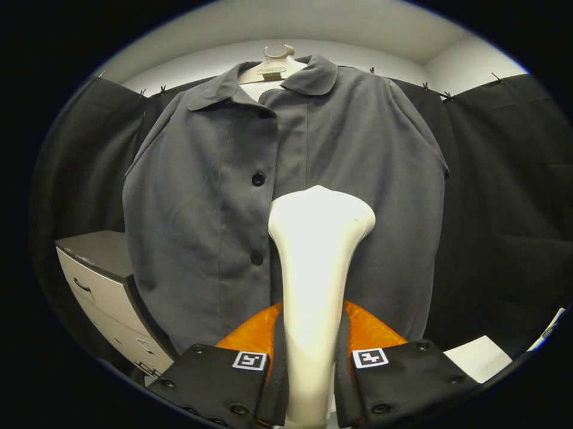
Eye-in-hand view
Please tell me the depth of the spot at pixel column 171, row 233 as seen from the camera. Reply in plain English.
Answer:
The camera sees the spot at pixel column 171, row 233 at a depth of 23.7 centimetres.
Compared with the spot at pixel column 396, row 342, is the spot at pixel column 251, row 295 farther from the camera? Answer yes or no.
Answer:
yes
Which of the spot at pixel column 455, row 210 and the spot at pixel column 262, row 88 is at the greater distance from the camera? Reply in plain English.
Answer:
Of the spot at pixel column 455, row 210 and the spot at pixel column 262, row 88, the more distant from the viewpoint is the spot at pixel column 455, row 210.
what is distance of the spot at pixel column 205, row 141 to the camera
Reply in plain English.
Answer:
The scene depth at the spot at pixel column 205, row 141 is 23.8 centimetres.
